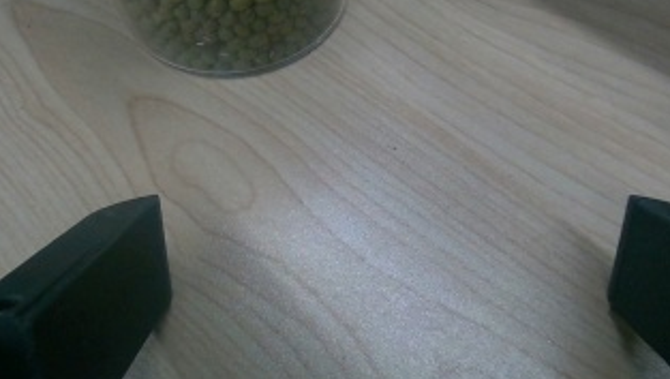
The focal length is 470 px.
Seen from the camera, which is farther off, the spot at pixel <54, 52> or the spot at pixel <660, 230>? Answer: spot at pixel <54, 52>
The spot at pixel <61, 91> is how far from the camera in centimeters? Answer: 12.2
Depth reading at the spot at pixel <1, 69> in centimeters? Answer: 12.6
What's the range from the camera to the spot at pixel <484, 178> in centimeters? Answer: 10.7
